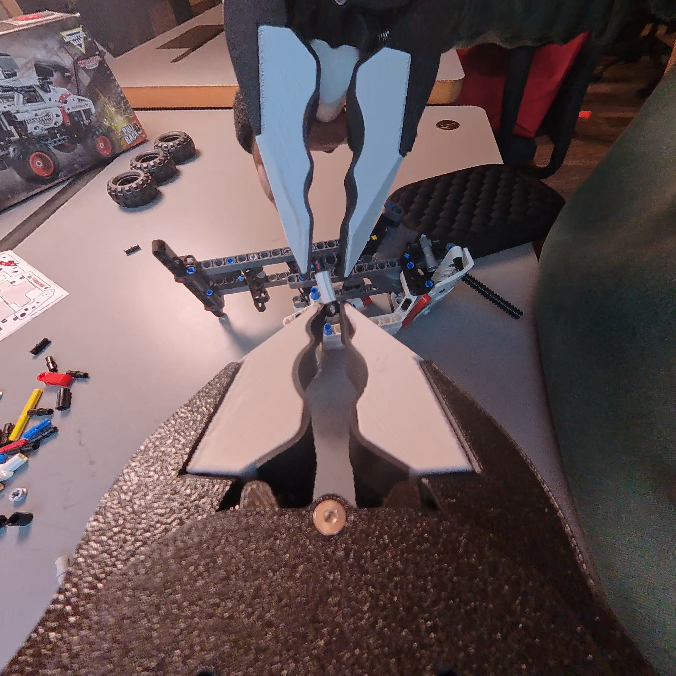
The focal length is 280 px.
Compute the depth of the spot at pixel (117, 283) in camera coordinates. Answer in centimeters. Answer: 29.3
What's the camera's distance to the spot at pixel (64, 436)? Answer in centimeters. Answer: 20.6
Now determine: the spot at pixel (363, 463) or the spot at pixel (527, 67), which is farther from the camera? Answer: spot at pixel (527, 67)
